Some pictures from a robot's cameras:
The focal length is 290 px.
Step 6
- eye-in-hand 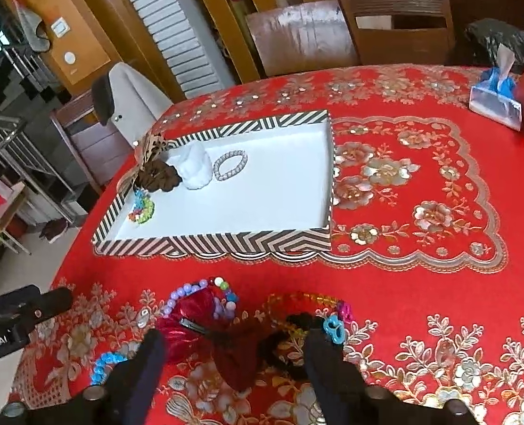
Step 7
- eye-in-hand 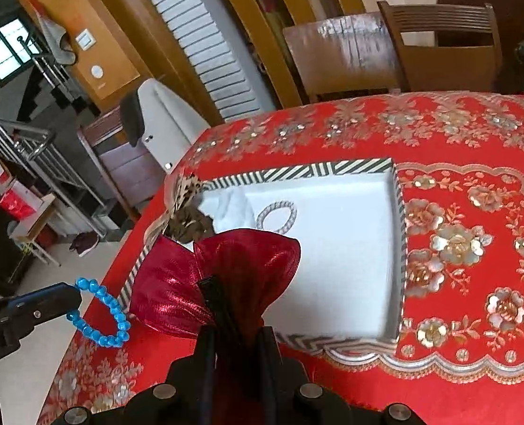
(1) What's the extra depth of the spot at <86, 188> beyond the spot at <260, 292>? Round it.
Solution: 1.94 metres
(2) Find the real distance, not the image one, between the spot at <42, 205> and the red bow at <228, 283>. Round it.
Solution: 2.78 metres
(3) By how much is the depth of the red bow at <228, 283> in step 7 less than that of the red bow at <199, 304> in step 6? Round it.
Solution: 0.14 metres
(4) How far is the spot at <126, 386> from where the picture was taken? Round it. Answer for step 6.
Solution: 0.07 metres
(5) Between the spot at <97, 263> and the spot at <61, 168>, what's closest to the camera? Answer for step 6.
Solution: The spot at <97, 263>
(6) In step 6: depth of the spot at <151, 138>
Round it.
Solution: 0.45 metres
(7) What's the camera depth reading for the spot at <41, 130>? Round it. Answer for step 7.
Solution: 1.64 metres
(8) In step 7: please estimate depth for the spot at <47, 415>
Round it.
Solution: 0.26 metres
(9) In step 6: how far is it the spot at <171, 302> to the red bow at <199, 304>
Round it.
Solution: 0.05 metres
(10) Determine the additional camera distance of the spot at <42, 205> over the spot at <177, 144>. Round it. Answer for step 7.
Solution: 1.16 metres
